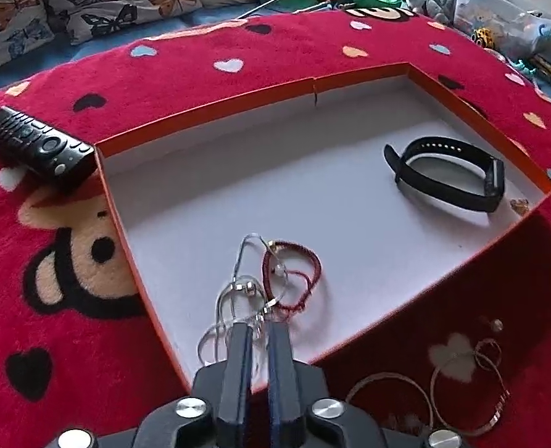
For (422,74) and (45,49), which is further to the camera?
(45,49)

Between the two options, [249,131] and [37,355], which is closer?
[37,355]

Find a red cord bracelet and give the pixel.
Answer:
(270, 281)

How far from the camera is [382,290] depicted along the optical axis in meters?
0.212

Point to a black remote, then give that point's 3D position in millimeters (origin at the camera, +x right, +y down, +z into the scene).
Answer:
(36,142), at (-191, -67, 257)

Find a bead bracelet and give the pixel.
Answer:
(464, 385)

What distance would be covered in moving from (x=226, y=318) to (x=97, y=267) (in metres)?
0.089

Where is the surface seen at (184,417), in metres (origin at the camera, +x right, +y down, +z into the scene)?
(-0.019, 0.041, 0.072)

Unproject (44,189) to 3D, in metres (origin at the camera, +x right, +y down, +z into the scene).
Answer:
(-0.176, -0.028, 0.251)

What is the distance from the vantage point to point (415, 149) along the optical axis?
281 mm

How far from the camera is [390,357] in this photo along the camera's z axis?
0.618 feet

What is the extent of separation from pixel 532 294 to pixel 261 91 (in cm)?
25.1

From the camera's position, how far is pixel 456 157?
0.952ft

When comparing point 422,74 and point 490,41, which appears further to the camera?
point 490,41

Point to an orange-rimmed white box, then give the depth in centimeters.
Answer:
(199, 111), 26.5 centimeters

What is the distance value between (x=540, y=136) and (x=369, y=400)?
363 millimetres

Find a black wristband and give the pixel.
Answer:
[449,176]

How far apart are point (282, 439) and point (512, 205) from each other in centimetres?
27.7

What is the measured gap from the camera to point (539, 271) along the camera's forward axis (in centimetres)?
22.9

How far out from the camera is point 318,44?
0.417m

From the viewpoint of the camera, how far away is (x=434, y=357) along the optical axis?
189mm

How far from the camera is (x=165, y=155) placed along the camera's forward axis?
268 mm
